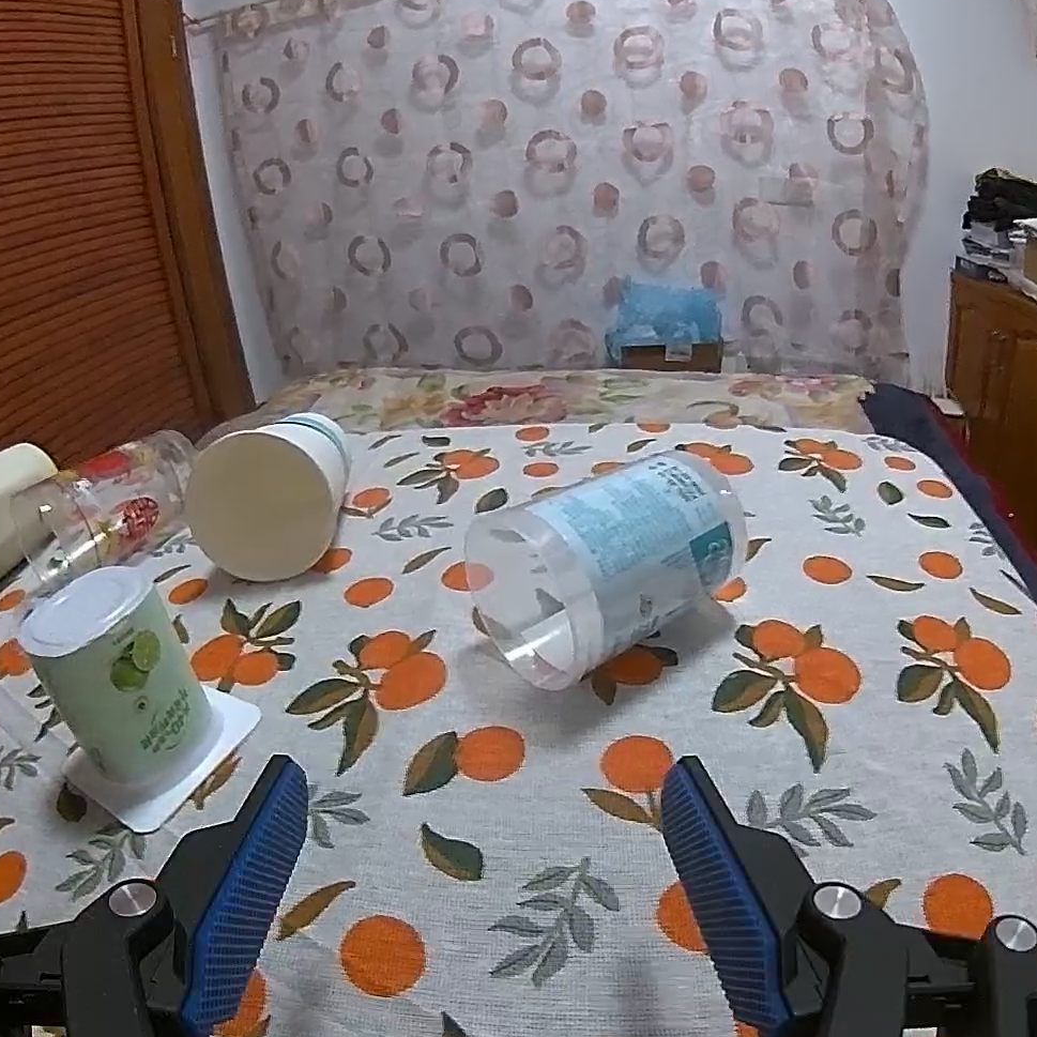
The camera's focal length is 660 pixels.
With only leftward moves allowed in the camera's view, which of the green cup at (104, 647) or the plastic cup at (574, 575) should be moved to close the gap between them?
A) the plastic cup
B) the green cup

A

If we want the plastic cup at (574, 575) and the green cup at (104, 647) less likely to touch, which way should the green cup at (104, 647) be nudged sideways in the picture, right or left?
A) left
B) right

A

